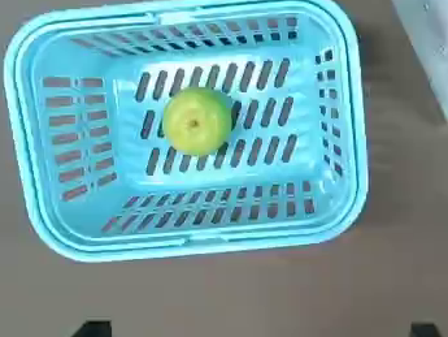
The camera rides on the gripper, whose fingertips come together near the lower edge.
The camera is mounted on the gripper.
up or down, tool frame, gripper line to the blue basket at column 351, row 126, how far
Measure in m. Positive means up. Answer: +0.048
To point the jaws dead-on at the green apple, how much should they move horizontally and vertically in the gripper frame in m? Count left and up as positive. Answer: [+0.107, +0.049]
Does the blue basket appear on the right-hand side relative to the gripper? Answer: Yes
